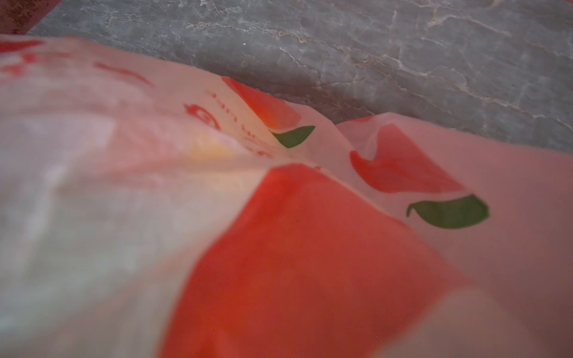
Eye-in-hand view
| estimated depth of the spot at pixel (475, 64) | 19 centimeters. |
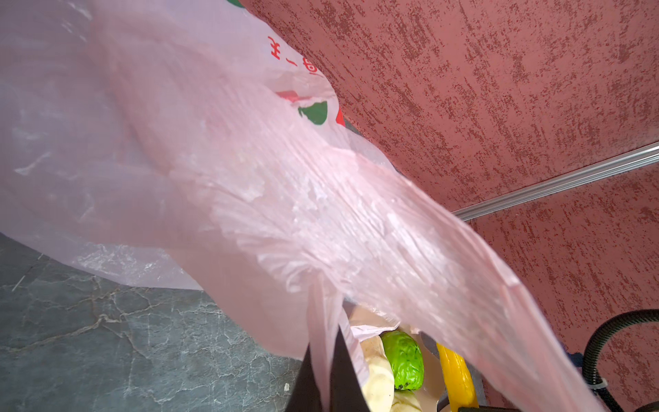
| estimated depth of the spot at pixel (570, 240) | 66 centimeters. |
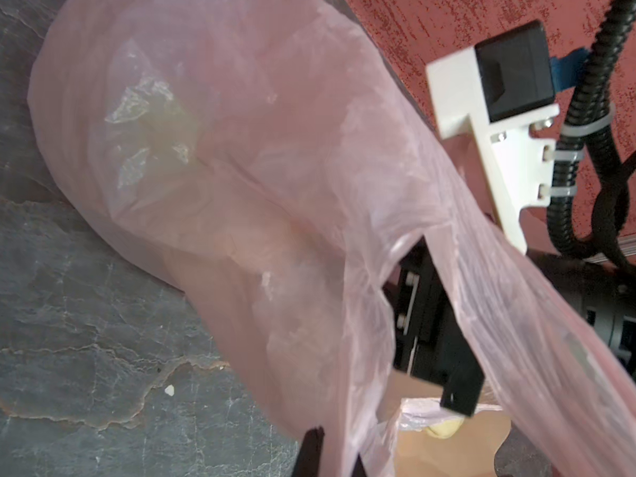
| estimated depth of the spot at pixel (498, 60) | 14 centimeters. |
